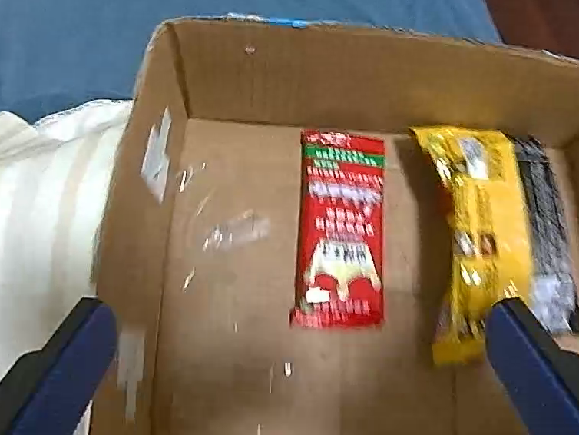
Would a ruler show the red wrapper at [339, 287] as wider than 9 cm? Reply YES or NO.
NO.
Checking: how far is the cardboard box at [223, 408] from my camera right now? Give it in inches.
Approx. 10.1 in.
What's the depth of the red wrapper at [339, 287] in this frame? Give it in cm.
Approx. 28.9 cm.
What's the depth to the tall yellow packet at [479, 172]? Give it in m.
Approx. 0.292 m.
